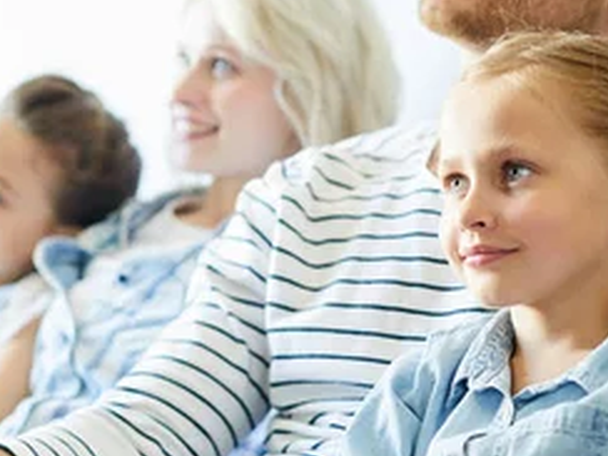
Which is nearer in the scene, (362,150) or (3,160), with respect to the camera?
(362,150)

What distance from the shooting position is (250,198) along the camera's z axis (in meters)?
1.51

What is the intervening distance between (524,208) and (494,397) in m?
0.14

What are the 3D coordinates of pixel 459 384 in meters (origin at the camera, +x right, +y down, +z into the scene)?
(0.12, 0.12, 1.18)

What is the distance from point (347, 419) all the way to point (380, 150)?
13.0 inches

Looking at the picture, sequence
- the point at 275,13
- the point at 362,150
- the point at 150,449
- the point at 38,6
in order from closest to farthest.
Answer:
the point at 150,449
the point at 362,150
the point at 275,13
the point at 38,6

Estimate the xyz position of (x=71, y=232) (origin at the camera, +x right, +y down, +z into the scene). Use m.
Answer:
(-0.32, 0.01, 2.11)

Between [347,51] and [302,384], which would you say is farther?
[347,51]

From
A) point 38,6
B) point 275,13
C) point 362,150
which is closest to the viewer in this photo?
point 362,150

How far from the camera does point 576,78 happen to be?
112cm

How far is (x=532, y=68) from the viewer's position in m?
1.13

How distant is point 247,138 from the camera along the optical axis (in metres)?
1.89

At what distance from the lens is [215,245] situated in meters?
1.52

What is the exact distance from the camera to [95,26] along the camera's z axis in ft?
7.80

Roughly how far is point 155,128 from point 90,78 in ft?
0.52

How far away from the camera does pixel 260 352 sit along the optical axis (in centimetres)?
141

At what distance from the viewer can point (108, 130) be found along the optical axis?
2.12 metres

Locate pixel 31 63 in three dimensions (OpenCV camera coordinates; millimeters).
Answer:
(-433, -263, 2450)

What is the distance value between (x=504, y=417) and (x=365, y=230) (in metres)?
0.35

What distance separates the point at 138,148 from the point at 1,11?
43cm

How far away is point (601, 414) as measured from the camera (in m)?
1.06

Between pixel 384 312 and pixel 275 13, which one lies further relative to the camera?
pixel 275 13

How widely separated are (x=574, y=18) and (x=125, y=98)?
3.37ft
